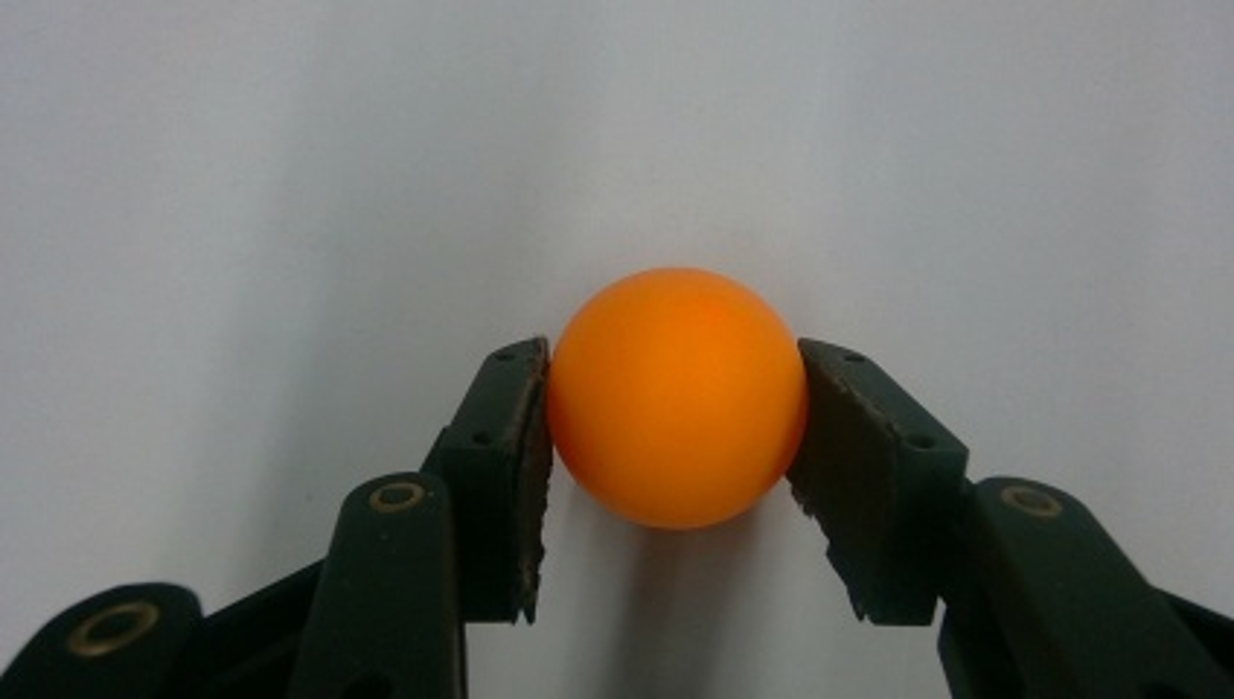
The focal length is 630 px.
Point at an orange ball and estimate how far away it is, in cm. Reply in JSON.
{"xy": [673, 371], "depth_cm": 7.5}
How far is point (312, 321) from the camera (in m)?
0.14
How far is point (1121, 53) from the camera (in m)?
0.13
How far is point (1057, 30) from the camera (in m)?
0.14
